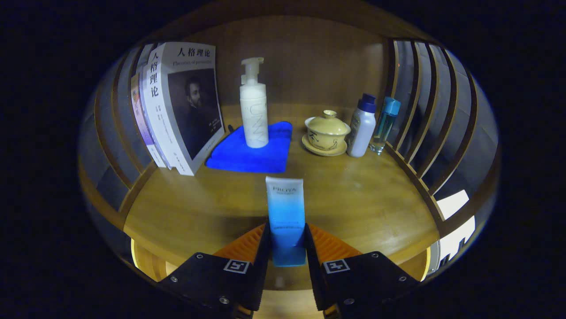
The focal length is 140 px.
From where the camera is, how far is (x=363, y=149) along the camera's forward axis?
23.9 centimetres

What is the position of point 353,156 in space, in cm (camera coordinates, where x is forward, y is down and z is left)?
(25.6, -1.9, -12.8)

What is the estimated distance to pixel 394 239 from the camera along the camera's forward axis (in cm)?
12.3

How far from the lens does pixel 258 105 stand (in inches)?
7.91

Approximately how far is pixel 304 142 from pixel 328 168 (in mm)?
72

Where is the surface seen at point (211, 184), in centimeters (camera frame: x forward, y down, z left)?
(20.0, 3.3, 11.5)

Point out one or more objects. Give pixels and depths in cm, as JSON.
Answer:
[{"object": "glossy glazed lidded cup", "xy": [327, 132], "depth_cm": 21.4}, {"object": "smooth plastic tube", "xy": [285, 212], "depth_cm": 12.5}, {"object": "fuzzy cloth towel", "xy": [234, 155], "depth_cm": 22.6}]

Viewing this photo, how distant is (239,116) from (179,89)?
178 millimetres

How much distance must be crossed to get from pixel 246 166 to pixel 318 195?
11.9 centimetres

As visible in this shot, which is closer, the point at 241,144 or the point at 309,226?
the point at 309,226

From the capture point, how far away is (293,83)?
0.846 ft

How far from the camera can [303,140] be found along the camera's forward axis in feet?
0.883

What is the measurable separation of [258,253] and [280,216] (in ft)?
0.155

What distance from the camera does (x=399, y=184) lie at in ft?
0.647

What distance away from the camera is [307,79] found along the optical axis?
0.821 feet

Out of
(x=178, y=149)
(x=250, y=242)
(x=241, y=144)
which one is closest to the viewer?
(x=250, y=242)

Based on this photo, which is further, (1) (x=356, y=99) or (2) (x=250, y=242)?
(1) (x=356, y=99)

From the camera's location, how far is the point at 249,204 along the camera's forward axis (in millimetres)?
176
